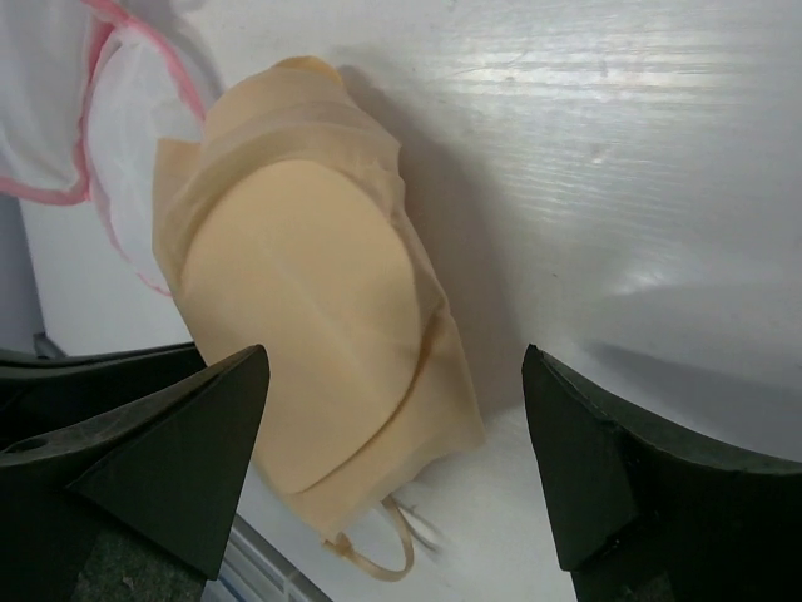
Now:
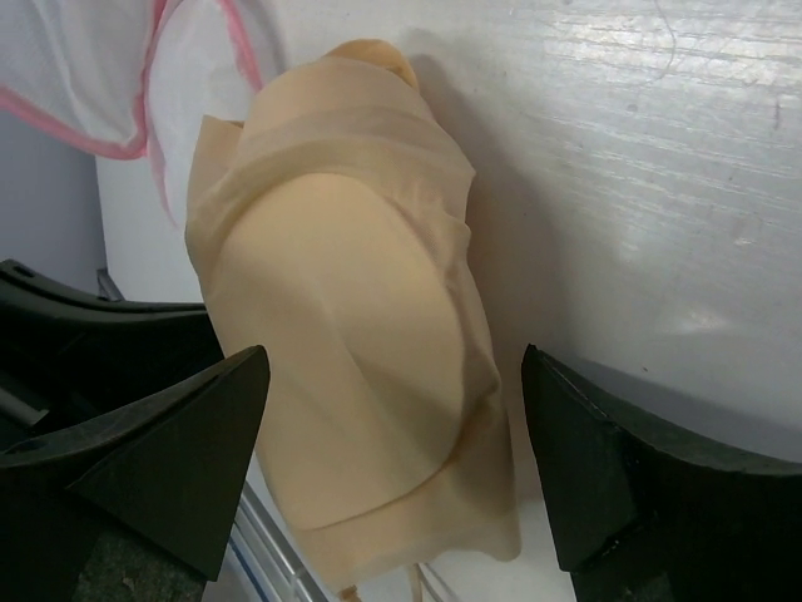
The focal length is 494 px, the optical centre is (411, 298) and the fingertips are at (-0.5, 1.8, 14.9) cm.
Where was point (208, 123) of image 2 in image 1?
[164, 143]
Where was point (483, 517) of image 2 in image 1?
[454, 413]
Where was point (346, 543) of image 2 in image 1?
[339, 487]
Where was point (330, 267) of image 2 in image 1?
[295, 236]
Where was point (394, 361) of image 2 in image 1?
[361, 300]
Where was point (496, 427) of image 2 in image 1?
[450, 334]
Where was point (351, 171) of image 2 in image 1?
[303, 154]
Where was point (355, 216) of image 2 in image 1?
[312, 187]
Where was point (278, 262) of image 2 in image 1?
[248, 246]
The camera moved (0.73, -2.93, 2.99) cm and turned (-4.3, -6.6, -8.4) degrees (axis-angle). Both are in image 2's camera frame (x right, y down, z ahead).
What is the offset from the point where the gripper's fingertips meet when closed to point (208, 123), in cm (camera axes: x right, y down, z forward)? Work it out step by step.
In image 1: (164, 143)
Lens distortion: small
Without the rotation = (164, 143) rotated by (4.3, 6.6, 8.4) degrees = (252, 80)
Parallax in x = 252 - 208 = 44 px
Pixels from centre = 252 - 411 = -159 px
Depth = (focal length * move right - pixels from centre * move ahead) / parallax = (494 * 0.73 - (-159) * 2.99) / 44 = (360.62 - (-475.41)) / 44 = 836.03 / 44 = 19.0 cm
Right of the camera = (x - centre x) * depth / focal length = (208 - 411) * 19.0 / 494 = -7.8 cm
Down from the camera = (y - centre y) * depth / focal length = (123 - 298) * 19.0 / 494 = -6.7 cm
From the fingertips = (right, down, depth) - fingertips = (-7.8, -6.7, 19.0) - (-0.5, 1.8, 14.9) = (-7.3, -8.5, 4.1) cm
Would the fingertips close on that exact spot? no
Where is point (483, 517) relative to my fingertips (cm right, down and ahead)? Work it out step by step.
In image 1: (454, 413)
Lens distortion: small
Without the rotation = (454, 413) rotated by (4.3, 6.6, 8.4) degrees = (496, 385)
Parallax in y = 385 - 517 = -132 px
Pixels from centre = 385 - 298 = 87 px
Depth = (focal length * move down - pixels from centre * move ahead) / parallax = (494 * (-2.93) - 87 * 2.99) / (-132) = (-1447.42 - 260.13) / (-132) = -1707.55 / (-132) = 12.9 cm
Right of the camera = (x - centre x) * depth / focal length = (483 - 411) * 12.9 / 494 = 1.9 cm
Down from the camera = (y - centre y) * depth / focal length = (517 - 298) * 12.9 / 494 = 5.7 cm
From the fingertips = (right, down, depth) - fingertips = (1.9, 5.7, 12.9) - (-0.5, 1.8, 14.9) = (2.4, 3.9, -2.0) cm
Would the fingertips close on that exact spot? maybe
